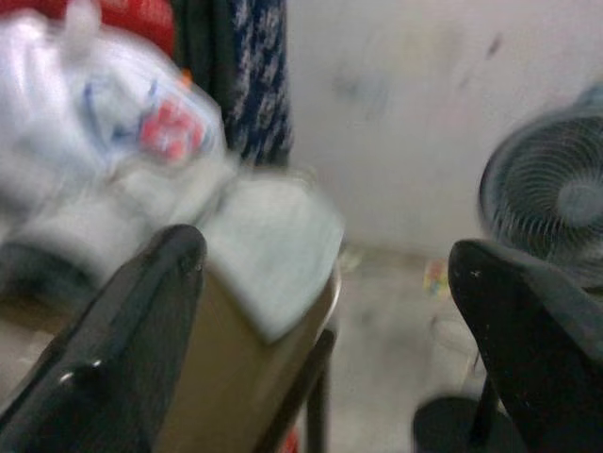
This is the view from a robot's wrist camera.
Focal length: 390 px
The distance from the camera to pixel 253,125 comes out to 43 inches.
Taking depth into account, pixel 126,200 and pixel 567,417 are 10 inches apart.
The range from the camera to pixel 78,64 is 14 inches.
Looking at pixel 126,200 and pixel 567,417, what sits nearer the lens is pixel 567,417.
Between pixel 539,289 and pixel 148,209, the one more in the foreground is pixel 539,289.
The z-distance from the camera to pixel 243,197 is 14 inches.
Pixel 148,209 and pixel 243,197 are 5 inches apart.
From pixel 78,64 to pixel 253,125 it is 31 inches.
